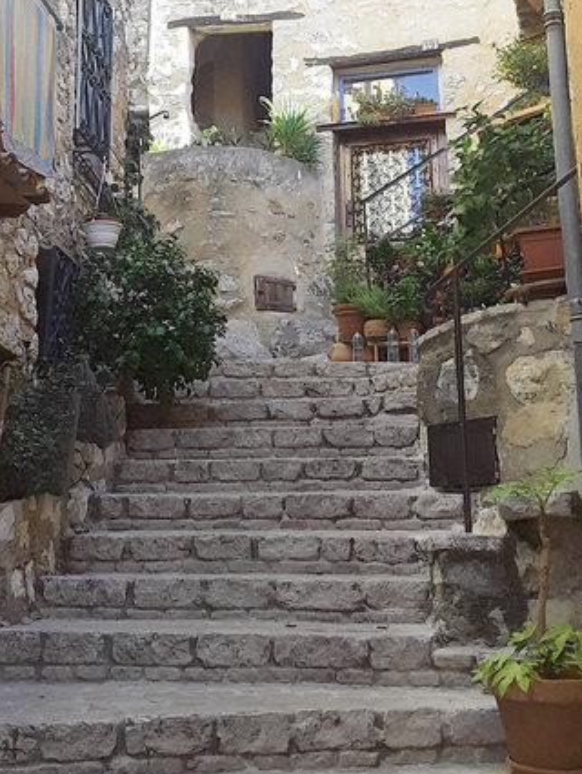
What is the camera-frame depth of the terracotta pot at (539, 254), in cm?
533.2
